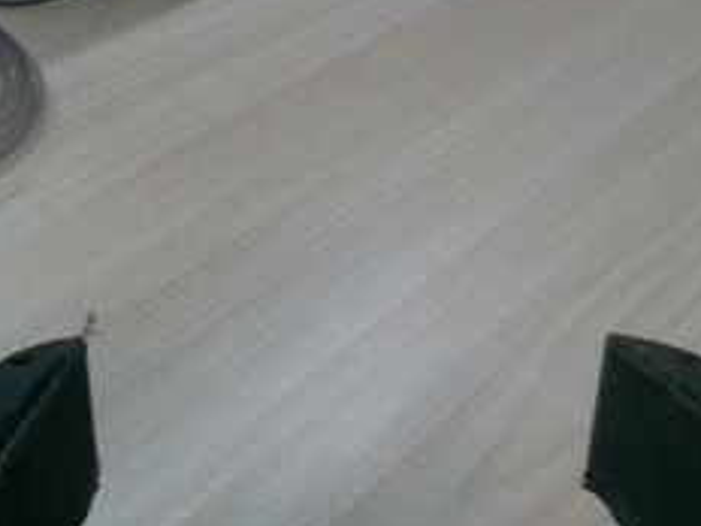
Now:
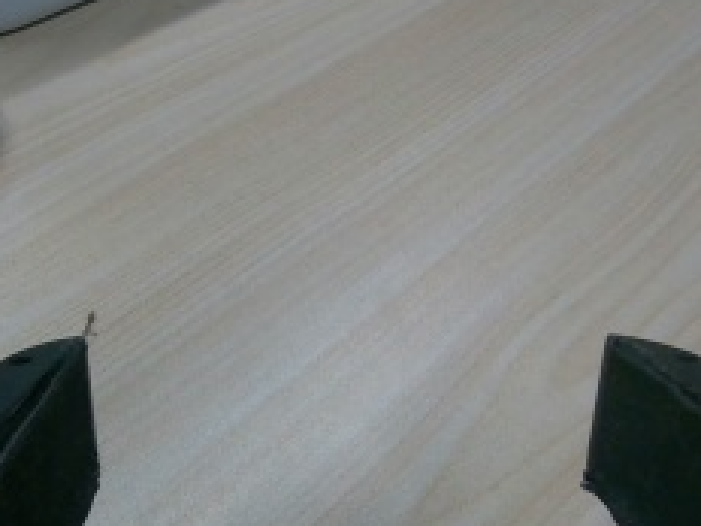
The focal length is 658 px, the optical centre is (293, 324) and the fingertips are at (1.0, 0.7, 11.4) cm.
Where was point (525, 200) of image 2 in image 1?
[576, 174]
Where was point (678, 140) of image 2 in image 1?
out of view
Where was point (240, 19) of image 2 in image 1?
out of view
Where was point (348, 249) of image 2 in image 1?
[399, 219]
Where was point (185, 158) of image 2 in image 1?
[232, 126]
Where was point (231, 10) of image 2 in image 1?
out of view
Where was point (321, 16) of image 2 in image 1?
out of view
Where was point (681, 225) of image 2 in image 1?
out of view
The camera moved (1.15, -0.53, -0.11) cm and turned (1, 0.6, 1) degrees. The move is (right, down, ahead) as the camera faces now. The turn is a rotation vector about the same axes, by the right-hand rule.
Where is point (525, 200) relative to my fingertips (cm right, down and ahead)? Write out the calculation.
Match in image 1: (576, 174)
Lens distortion: small
With the camera's turn undone = (576, 174) rotated by (-1, -0.6, -1) degrees = (564, 182)
Shift in x = 564 - 525 = 39 px
Pixels from centre = 564 - 293 = 271 px
Depth = (focal length × move right - pixels from centre × move ahead) / shift = (658 × 1.15 - 271 × (-0.11)) / 39 = (756.7 - (-29.81)) / 39 = 786.51 / 39 = 20.2 cm
Right of the camera = (x - centre x) × depth / focal length = (525 - 293) × 20.2 / 658 = 7.1 cm
Down from the camera = (y - centre y) × depth / focal length = (200 - 324) × 20.2 / 658 = -3.8 cm
From the fingertips = (right, down, depth) - fingertips = (7.1, -3.8, 20.2) - (1.0, 0.7, 11.4) = (6.1, -4.5, 8.8) cm
Between the fingers? no
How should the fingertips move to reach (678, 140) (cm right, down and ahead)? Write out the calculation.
Match in image 1: out of view, so can't triangulate
Estimated depth ≈ 21.1 cm
Right of the camera ≈ 12.5 cm
Down from the camera ≈ -5.9 cm
From the fingertips = (right, down, depth) - fingertips = (12.5, -5.9, 21.1) - (1.0, 0.7, 11.4) = (11.5, -6.6, 9.7) cm
Between the fingers? no
